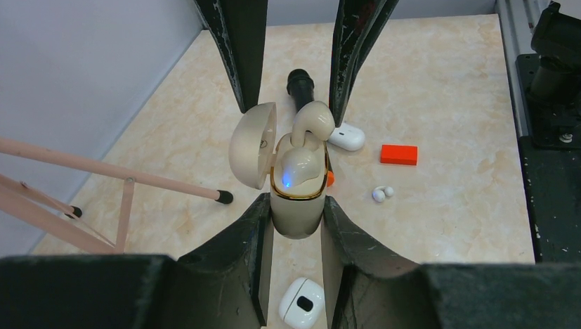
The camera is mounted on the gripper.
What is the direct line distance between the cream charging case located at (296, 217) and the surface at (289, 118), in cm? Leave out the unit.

44.6

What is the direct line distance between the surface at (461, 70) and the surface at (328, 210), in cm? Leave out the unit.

52.4

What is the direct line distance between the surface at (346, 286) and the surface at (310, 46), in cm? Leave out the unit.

67.0

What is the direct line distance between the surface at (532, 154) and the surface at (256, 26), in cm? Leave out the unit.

42.5

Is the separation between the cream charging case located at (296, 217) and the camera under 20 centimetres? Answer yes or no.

yes

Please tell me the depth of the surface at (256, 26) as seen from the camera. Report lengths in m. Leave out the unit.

0.146

